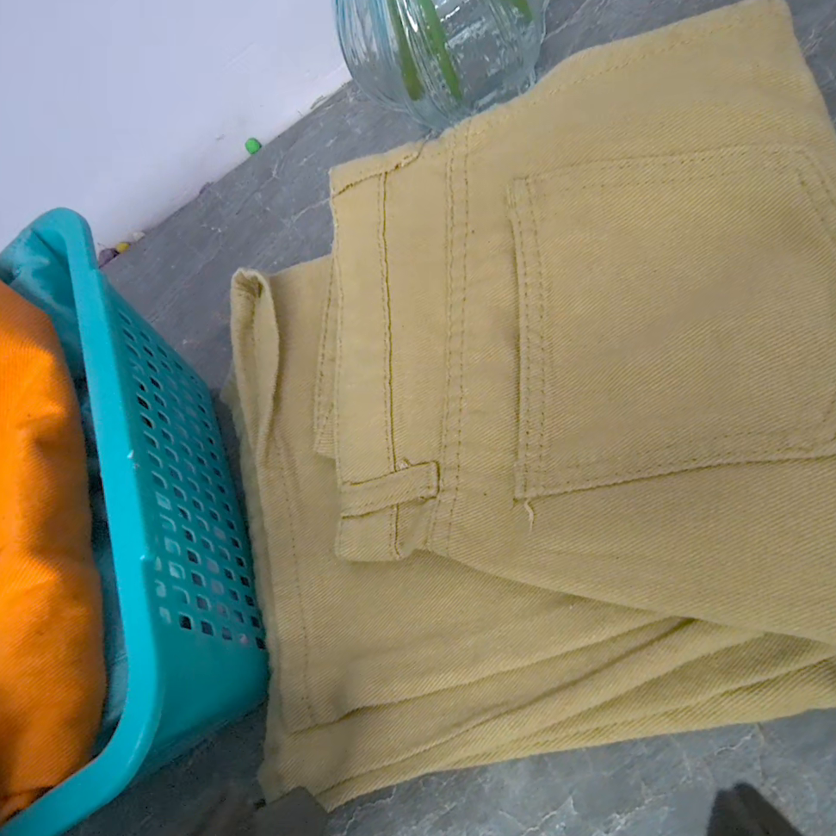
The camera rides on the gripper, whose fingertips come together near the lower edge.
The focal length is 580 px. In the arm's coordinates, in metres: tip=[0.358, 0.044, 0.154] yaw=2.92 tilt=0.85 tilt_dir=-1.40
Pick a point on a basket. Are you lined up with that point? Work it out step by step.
Basket: at (174, 523)
Going straight down, the gripper lands at: (619, 756)
Offset right in the picture ~ -0.150 m
Offset up in the picture ~ 0.079 m
Picture right, in the arm's axes = (cos(yaw), sin(yaw)) = (cos(2.92), sin(2.92)) = (-0.976, 0.220)
Picture up, in the arm's axes = (-sin(yaw), cos(yaw)) = (-0.220, -0.976)
Move = offset right * picture right + offset up * picture up = -0.150 * (-0.976, 0.220) + 0.079 * (-0.220, -0.976) = (0.129, -0.110) m
Target = tip + move = (0.358, 0.044) + (0.129, -0.110) = (0.487, -0.066) m
Distance to move = sqrt(0.129**2 + (-0.110)**2) = 0.170 m
Lined up (within 0.02 m)? 0.170 >= 0.02, so no
